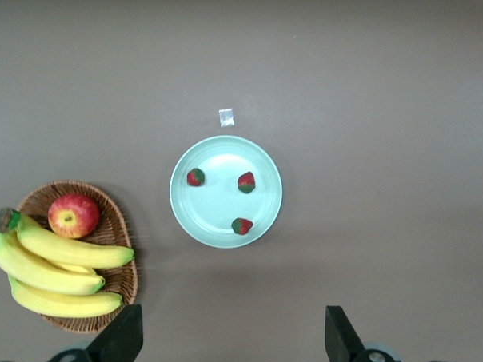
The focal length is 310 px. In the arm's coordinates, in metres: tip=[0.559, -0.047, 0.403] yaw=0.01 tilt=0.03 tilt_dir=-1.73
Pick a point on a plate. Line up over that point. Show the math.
Plate: at (216, 208)
Where the gripper would land: (250, 203)
Gap right in the image ≈ -0.061 m
Gap up in the image ≈ -0.007 m
Image right, in the arm's axes = (cos(yaw), sin(yaw)) = (cos(0.01), sin(0.01)) = (1.000, 0.010)
Image up, in the arm's axes = (-sin(yaw), cos(yaw)) = (-0.010, 1.000)
Move = gap right × image right + gap up × image up = -0.061 × (1.000, 0.010) + (-0.007) × (-0.010, 1.000) = (-0.061, -0.008) m
Target = tip + move = (0.559, -0.047) + (-0.061, -0.008) = (0.498, -0.055) m
Length of the move = √((-0.061)² + (-0.008)²) = 0.062 m
Already lined up (within 0.02 m)? 0.062 ≥ 0.02, so no
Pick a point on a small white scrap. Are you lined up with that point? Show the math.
Small white scrap: at (227, 117)
Where the gripper would land: (250, 203)
Gap right in the image ≈ -0.037 m
Gap up in the image ≈ 0.155 m
Image right, in the arm's axes = (cos(yaw), sin(yaw)) = (cos(0.01), sin(0.01)) = (1.000, 0.010)
Image up, in the arm's axes = (-sin(yaw), cos(yaw)) = (-0.010, 1.000)
Move = gap right × image right + gap up × image up = -0.037 × (1.000, 0.010) + 0.155 × (-0.010, 1.000) = (-0.039, 0.155) m
Target = tip + move = (0.559, -0.047) + (-0.039, 0.155) = (0.520, 0.108) m
Length of the move = √((-0.039)² + 0.155²) = 0.160 m
Lined up (within 0.02 m)? 0.160 ≥ 0.02, so no
